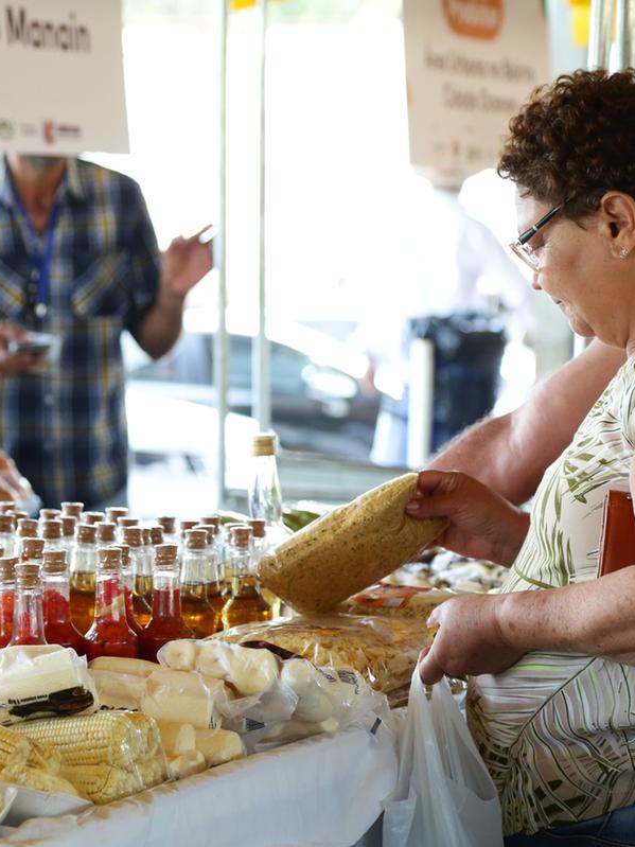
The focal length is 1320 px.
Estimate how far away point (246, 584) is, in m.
2.092
